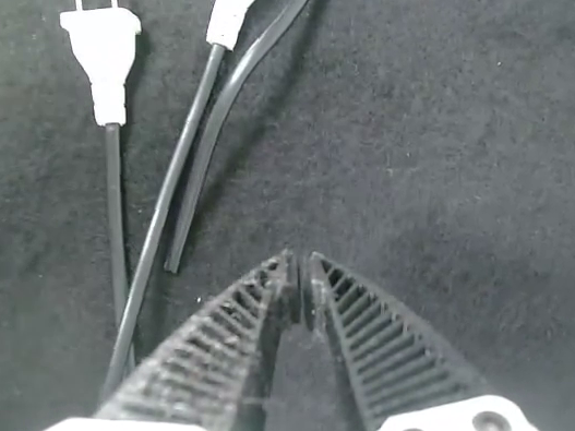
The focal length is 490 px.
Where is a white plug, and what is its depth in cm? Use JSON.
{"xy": [102, 34], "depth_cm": 17.0}
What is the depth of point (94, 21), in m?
0.170
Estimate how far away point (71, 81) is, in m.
0.180
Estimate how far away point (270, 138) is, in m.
0.175
